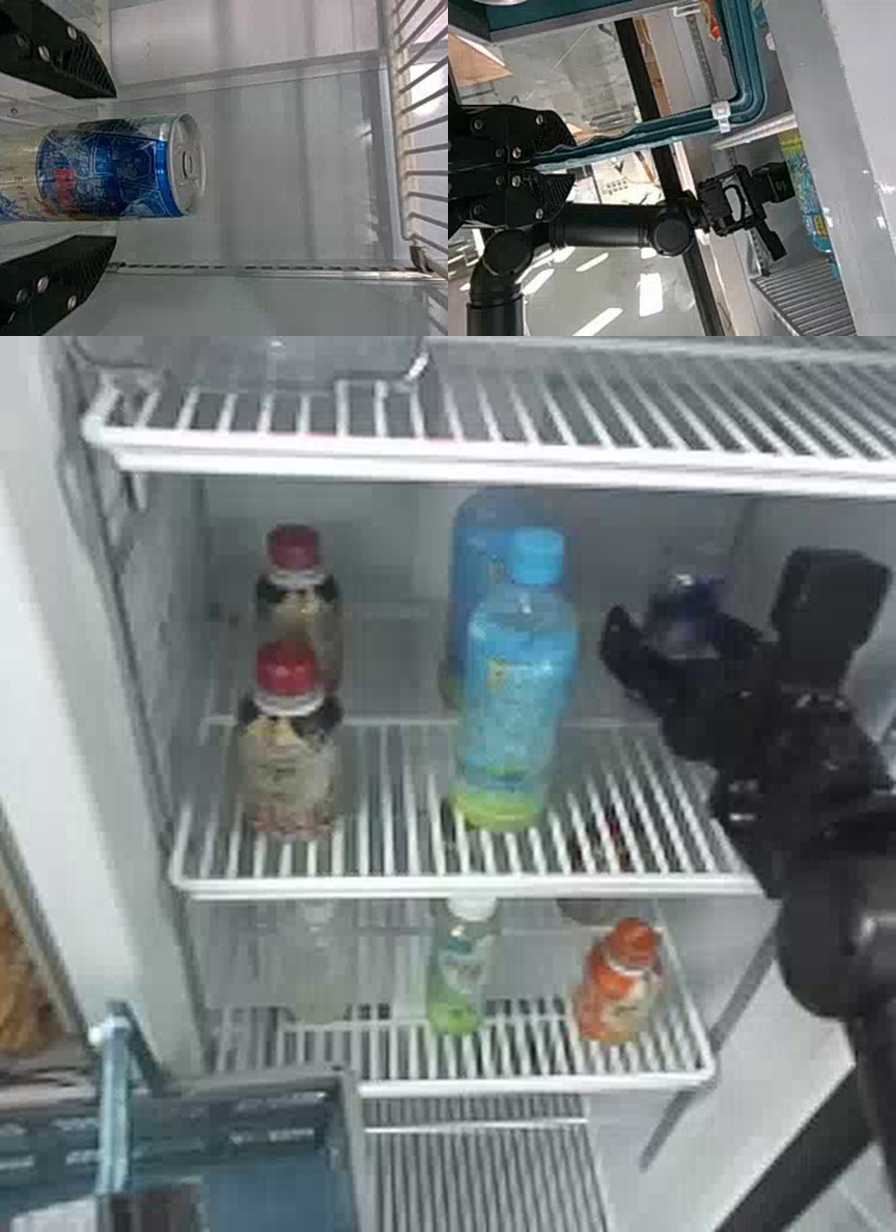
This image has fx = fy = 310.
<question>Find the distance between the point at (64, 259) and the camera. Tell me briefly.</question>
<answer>Around 13.4 cm.</answer>
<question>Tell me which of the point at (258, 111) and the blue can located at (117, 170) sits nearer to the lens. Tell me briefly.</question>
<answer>Looks like the blue can located at (117, 170).</answer>
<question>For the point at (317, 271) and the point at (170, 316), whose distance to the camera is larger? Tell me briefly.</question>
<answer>It would be the point at (317, 271).</answer>
